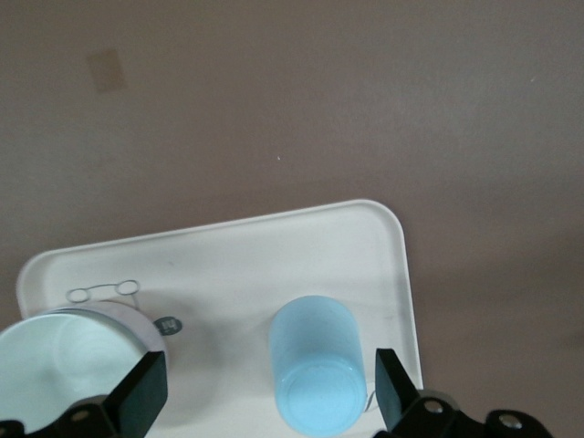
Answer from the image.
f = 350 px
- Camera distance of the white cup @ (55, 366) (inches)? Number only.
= 10.8
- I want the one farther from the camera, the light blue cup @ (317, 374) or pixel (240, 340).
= pixel (240, 340)
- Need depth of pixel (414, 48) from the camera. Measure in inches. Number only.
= 10.6
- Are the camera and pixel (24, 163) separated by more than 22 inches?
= No.
